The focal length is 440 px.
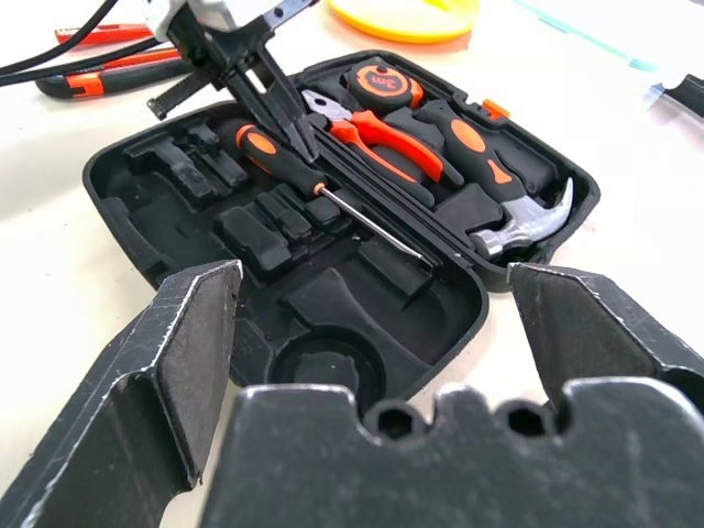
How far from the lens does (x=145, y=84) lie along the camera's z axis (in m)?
0.380

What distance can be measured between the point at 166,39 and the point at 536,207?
10.30 inches

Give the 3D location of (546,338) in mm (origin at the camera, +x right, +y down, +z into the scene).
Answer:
(40, 15, 87)

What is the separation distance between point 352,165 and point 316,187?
32 millimetres

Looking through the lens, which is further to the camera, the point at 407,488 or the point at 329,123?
the point at 329,123

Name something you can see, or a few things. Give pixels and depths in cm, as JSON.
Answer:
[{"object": "tape measure", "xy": [380, 83], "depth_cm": 37.0}, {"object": "thin screwdriver", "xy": [274, 155], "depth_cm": 30.1}, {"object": "orange-black utility knife", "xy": [103, 76], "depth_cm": 35.8}, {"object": "hammer", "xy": [517, 220], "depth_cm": 29.6}]

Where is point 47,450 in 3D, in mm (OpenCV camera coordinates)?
(-35, 22, 50)

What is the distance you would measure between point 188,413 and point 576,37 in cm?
55.7

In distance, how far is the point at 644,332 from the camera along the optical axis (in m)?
0.062

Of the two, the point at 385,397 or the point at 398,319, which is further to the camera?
the point at 398,319

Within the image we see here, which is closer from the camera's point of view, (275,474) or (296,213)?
(275,474)

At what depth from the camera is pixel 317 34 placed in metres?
0.475

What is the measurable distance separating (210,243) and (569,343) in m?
0.232

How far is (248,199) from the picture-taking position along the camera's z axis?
298mm

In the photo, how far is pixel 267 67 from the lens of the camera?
10.64 inches

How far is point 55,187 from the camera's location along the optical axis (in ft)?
0.972

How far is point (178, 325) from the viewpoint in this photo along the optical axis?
6.5 centimetres

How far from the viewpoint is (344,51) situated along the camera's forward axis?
0.460 m
